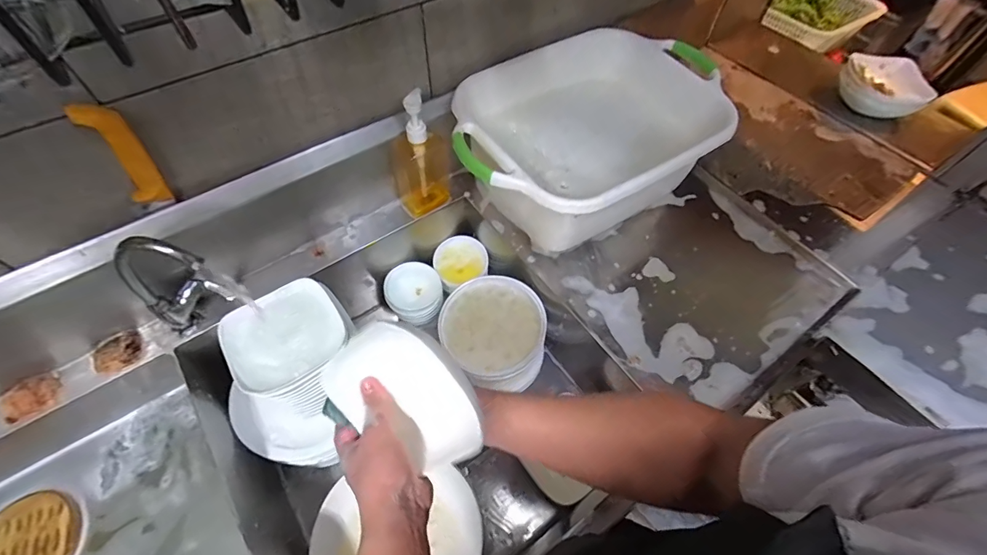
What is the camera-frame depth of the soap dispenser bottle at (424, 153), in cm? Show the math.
Edges: (411, 91), (429, 212)
Real size parallel to the image plane ≈ 20.8 cm
Size in pixels = √((429 − 411)² + (212 − 91)²) = 122 px
Focal length ≈ 420 px
Depth = focal length × real size / size in pixels = 420 × 20.8 / 122 = 71.6 cm
